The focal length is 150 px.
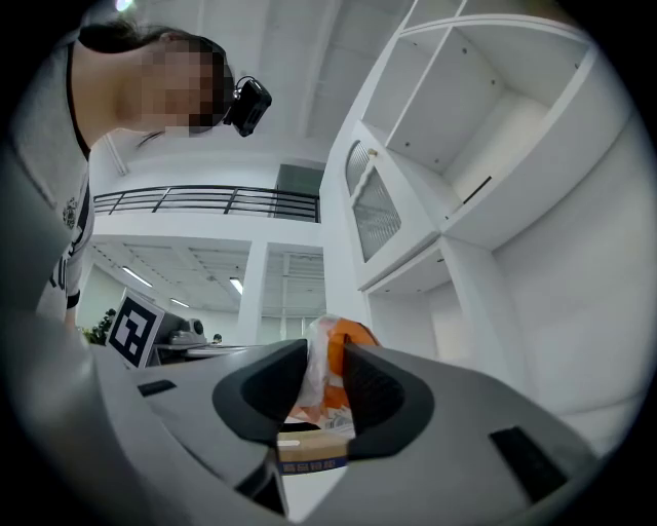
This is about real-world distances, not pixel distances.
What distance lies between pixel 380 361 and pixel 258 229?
2140 millimetres

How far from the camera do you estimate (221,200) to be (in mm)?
2333

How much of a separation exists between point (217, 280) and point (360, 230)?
3.67m

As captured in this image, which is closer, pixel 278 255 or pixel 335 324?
pixel 335 324

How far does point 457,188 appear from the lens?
375mm

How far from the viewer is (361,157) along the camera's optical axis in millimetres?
490

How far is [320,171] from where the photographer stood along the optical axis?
3.29 metres

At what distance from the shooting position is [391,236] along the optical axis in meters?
0.34

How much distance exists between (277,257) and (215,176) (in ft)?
7.79

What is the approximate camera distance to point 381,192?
0.38 meters

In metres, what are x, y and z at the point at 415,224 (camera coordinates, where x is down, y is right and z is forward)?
(-0.068, 0.156, 0.258)

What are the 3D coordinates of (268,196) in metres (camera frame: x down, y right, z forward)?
(-1.169, -1.098, 2.562)

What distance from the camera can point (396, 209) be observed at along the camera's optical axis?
308mm

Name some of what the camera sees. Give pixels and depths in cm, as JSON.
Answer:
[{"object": "pack", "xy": [332, 375], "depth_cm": 9.6}]

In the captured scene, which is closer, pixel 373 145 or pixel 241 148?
pixel 373 145

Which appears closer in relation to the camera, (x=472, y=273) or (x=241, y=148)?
(x=472, y=273)

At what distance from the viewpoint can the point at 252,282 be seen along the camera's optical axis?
1.64 meters

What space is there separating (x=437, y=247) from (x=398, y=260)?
88mm
